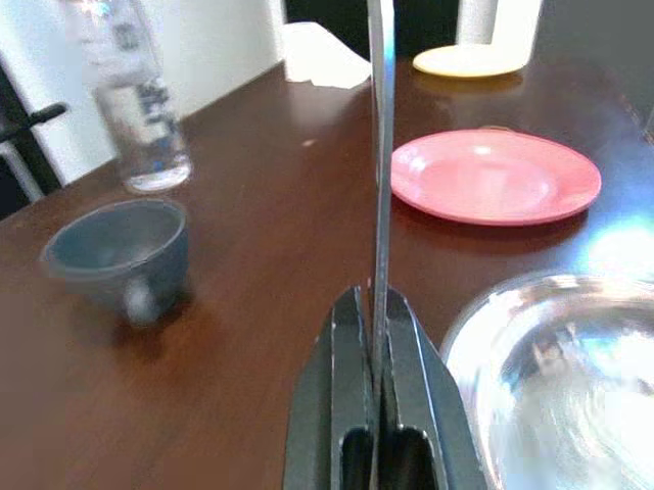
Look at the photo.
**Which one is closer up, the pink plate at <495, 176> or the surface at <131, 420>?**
The surface at <131, 420> is nearer the lens.

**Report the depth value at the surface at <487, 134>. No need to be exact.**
45 cm or so.

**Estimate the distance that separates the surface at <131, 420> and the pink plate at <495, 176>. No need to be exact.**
Roughly 35 cm.

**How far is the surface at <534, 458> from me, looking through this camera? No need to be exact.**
Close to 17 cm.

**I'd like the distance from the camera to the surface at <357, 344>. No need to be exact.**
It's 8 cm away.

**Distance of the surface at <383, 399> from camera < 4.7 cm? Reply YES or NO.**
NO

